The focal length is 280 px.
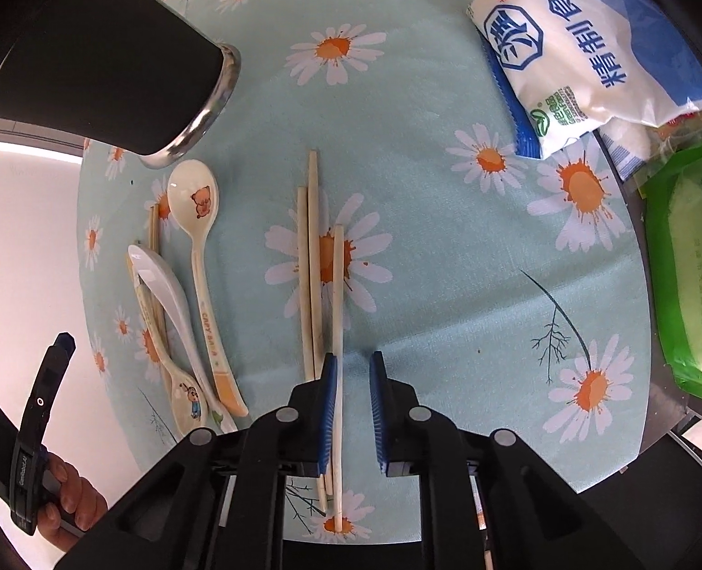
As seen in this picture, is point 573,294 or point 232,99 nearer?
point 573,294

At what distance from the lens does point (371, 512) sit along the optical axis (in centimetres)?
13.1

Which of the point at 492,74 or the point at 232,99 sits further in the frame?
the point at 232,99

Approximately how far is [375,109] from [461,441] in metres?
0.146

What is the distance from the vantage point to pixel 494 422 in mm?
113

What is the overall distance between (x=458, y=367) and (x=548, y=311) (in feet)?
0.166

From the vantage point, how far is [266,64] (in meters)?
0.138

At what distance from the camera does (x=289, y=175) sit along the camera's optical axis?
0.135 meters

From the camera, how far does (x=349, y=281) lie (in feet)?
0.425

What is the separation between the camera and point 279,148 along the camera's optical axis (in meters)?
0.136

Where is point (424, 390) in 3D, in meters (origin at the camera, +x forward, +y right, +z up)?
(0.122, 0.035, -0.050)

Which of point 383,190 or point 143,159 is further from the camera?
point 143,159

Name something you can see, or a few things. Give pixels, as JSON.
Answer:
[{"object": "black holder", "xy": [112, 68]}]

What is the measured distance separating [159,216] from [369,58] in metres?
0.173

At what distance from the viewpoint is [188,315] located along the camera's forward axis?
0.494 feet

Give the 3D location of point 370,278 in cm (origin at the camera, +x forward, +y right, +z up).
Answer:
(12.7, 0.9, 0.3)

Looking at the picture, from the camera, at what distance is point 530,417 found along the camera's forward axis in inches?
4.26

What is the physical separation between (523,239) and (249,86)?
7.24 inches
